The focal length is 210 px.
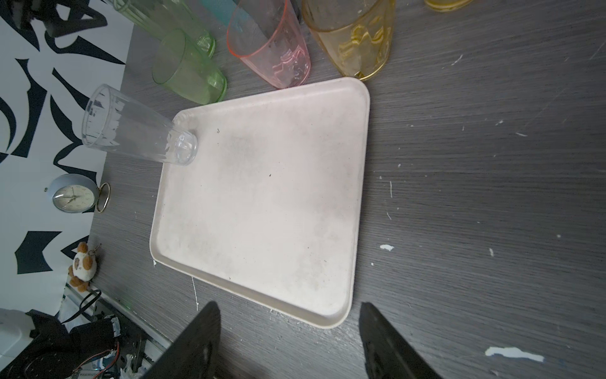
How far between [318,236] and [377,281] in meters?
0.076

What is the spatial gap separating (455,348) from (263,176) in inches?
10.44

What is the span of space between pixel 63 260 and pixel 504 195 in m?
0.902

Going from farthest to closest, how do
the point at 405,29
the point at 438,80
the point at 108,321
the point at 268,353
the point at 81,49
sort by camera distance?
the point at 81,49 > the point at 108,321 > the point at 268,353 > the point at 405,29 > the point at 438,80

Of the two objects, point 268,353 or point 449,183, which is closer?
point 449,183

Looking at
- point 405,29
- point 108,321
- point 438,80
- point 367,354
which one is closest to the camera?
point 367,354

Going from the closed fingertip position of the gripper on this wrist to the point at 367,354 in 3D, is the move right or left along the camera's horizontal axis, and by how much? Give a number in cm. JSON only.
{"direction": "right", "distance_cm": 3.0}

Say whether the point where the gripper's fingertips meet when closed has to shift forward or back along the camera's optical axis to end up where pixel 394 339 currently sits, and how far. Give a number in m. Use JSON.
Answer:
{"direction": "back", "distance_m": 0.024}

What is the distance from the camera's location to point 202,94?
0.350m

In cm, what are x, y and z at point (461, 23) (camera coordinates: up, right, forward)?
(15.9, 17.2, 21.7)

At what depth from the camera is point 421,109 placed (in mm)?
223

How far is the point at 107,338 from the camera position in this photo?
387 mm

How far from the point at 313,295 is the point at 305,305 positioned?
1.6 centimetres

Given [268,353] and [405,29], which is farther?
[268,353]

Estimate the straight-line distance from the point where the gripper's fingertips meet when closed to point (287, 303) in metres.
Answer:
0.184

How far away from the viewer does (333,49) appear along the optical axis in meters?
0.210

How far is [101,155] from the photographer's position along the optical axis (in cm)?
61.8

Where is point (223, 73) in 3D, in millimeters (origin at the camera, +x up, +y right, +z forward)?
(201, -129, 390)

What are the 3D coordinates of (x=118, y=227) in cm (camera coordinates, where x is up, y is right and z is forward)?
(-7.9, -40.6, 49.2)

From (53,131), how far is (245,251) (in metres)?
0.624

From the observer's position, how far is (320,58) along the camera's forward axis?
29.1 centimetres

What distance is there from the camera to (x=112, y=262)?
1.575 ft

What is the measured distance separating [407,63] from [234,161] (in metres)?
0.259

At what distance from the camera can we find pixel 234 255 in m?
0.311

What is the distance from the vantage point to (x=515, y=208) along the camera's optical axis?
17.7cm

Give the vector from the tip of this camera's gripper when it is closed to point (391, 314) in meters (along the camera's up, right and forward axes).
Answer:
(-0.063, 0.096, 0.114)

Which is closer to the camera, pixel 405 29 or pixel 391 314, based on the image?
pixel 391 314
